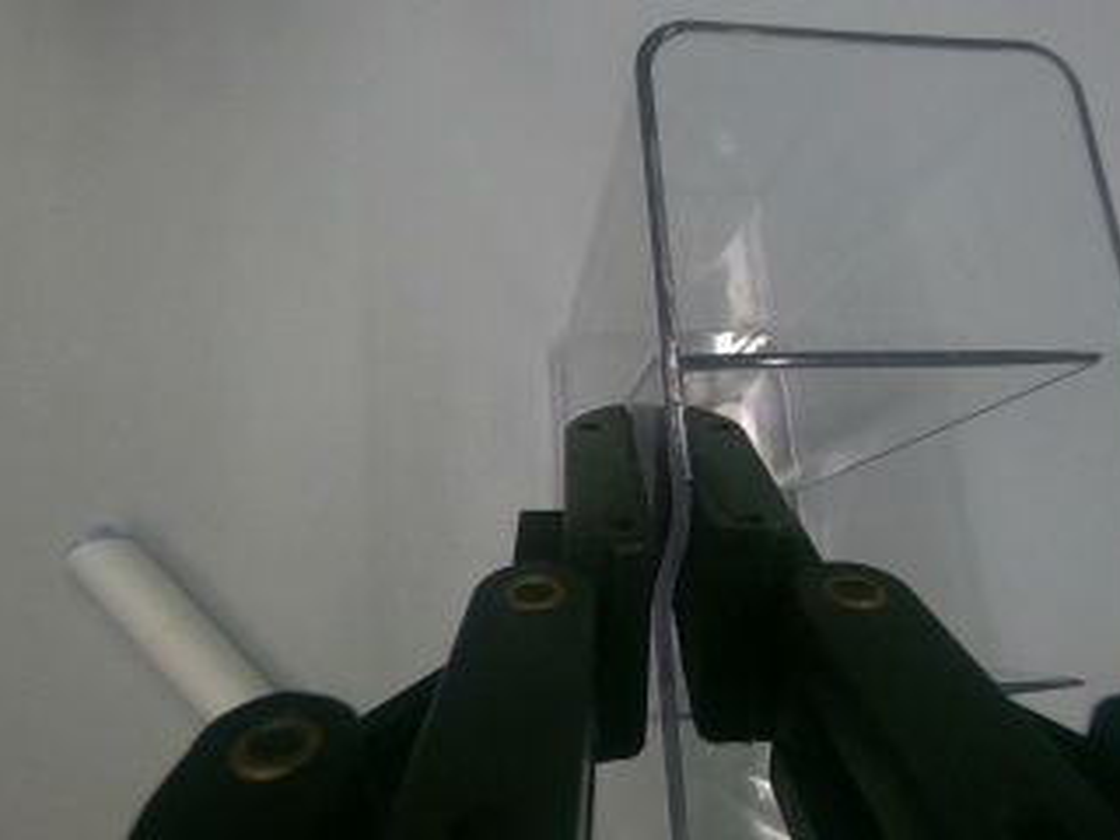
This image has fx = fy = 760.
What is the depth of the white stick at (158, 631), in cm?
15.2
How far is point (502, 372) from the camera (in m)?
0.19
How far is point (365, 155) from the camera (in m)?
0.20
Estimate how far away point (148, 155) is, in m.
0.20
